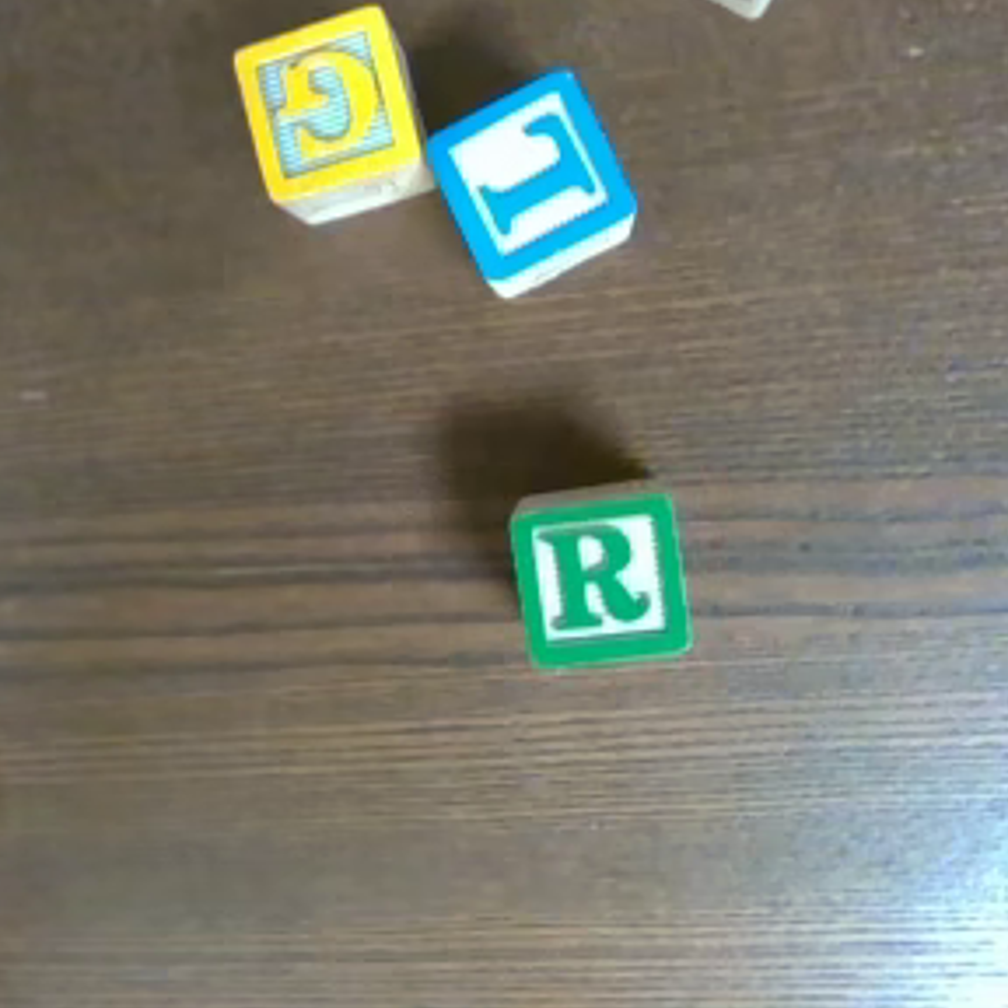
[INFO] the green-framed cube located at [589, 537] width, estimated: 0.030 m.
[INFO] depth reading for the green-framed cube located at [589, 537]: 0.212 m.
